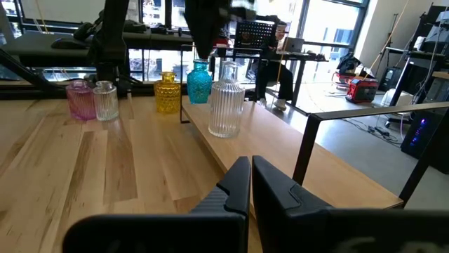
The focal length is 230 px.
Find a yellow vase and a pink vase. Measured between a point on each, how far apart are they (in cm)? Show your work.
Yellow vase: pixel (167, 88), depth ≈ 58.9 cm
Pink vase: pixel (80, 93), depth ≈ 49.7 cm
Difference in the image plane ≈ 17.0 cm
Depth difference = 58.9 − 49.7 = 9.2 cm
Straight-line distance = √(difference in the image plane² + depth difference²) = √(17.0² + 9.2²) = 19.3 cm
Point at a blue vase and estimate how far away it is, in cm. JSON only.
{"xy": [198, 77], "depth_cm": 63.6}
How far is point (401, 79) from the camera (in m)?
3.355
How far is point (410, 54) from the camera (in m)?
2.816
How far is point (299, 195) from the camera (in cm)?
6.6
